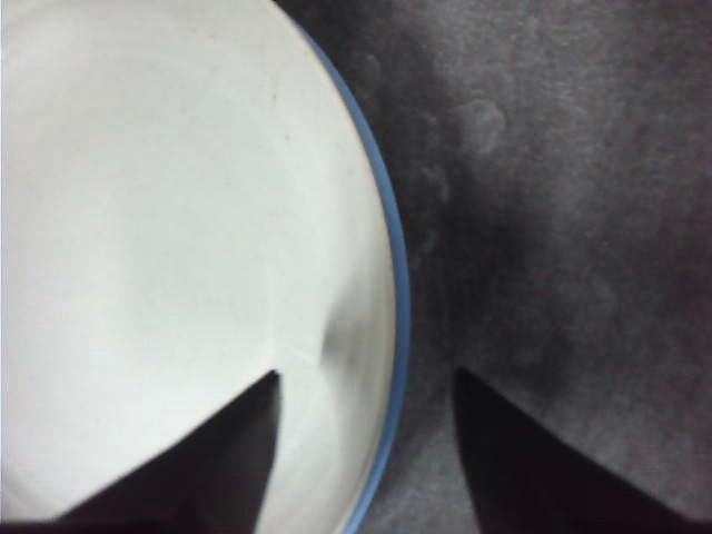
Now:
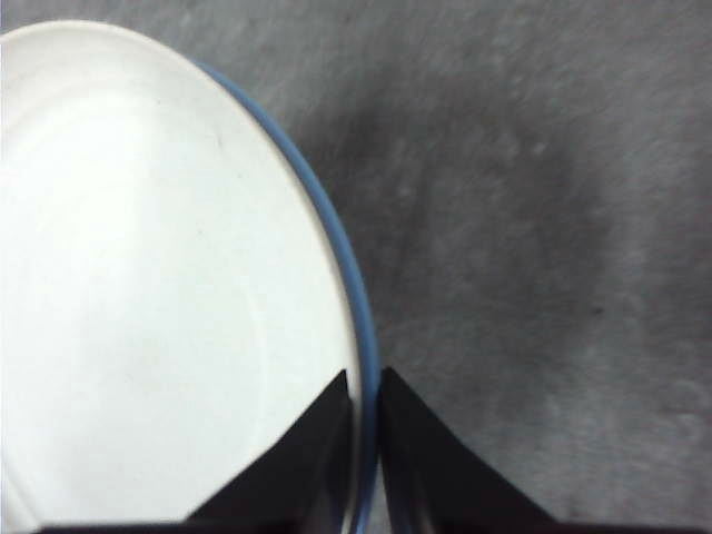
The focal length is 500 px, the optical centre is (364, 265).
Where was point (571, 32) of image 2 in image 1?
out of view
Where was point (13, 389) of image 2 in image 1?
out of view
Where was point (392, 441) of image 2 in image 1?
on the gripper
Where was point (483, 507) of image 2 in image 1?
on the gripper
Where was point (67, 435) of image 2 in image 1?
out of view
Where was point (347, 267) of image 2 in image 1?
moved
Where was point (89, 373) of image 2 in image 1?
out of view
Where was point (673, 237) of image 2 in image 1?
out of view
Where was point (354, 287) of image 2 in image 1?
moved
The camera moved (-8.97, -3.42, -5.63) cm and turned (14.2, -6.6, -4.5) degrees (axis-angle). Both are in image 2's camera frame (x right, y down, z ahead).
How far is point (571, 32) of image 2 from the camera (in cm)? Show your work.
Match in image 1: out of view, so can't triangulate
Estimated depth ≈ 25.1 cm
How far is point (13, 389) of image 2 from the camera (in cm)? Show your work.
Match in image 1: out of view, so can't triangulate
Estimated depth ≈ 19.2 cm
